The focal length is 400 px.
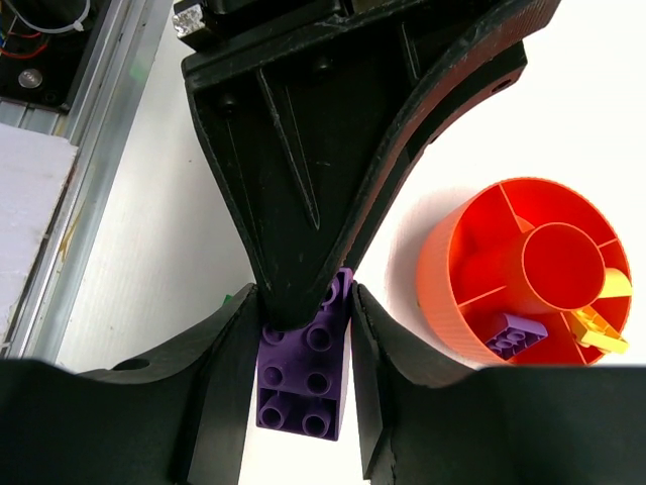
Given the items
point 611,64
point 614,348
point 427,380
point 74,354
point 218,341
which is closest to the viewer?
point 427,380

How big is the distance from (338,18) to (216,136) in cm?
4.7

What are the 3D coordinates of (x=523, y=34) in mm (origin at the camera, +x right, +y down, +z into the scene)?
(53, -57, 104)

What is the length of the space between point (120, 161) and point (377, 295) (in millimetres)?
271

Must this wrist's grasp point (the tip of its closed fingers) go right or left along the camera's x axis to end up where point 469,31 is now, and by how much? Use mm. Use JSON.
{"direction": "right", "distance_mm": 41}

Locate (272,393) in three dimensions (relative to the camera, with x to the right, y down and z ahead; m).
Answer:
(-0.019, 0.054, 0.147)

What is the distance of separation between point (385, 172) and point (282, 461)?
302mm

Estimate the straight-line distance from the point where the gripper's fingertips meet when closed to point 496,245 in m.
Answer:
0.224

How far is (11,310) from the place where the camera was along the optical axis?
32.6cm

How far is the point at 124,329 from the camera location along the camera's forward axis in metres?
0.338

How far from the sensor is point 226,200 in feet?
0.397

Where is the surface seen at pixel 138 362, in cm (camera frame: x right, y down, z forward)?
(-3.5, 2.2, 7.5)

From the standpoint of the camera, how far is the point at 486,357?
284 millimetres

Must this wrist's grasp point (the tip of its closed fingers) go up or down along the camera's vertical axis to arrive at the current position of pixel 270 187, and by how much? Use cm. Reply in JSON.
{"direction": "up", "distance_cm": 3.5}

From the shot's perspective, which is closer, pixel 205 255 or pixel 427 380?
pixel 427 380

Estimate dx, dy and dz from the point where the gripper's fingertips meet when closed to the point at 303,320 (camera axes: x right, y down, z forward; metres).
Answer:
(0.000, 0.006, -0.024)

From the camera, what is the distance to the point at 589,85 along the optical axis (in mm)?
452

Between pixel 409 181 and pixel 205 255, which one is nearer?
pixel 205 255

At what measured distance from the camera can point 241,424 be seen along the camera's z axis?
0.112 meters

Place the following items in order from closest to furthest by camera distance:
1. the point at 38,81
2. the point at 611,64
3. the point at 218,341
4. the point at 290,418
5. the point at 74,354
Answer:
the point at 218,341
the point at 290,418
the point at 74,354
the point at 38,81
the point at 611,64

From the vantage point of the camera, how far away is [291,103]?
0.115 metres

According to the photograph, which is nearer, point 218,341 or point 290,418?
point 218,341

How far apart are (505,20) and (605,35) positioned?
52.3 centimetres

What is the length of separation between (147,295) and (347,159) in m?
0.290

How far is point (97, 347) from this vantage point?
1.090 feet

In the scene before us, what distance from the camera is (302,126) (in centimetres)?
11.6

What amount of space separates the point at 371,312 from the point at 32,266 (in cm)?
35.1
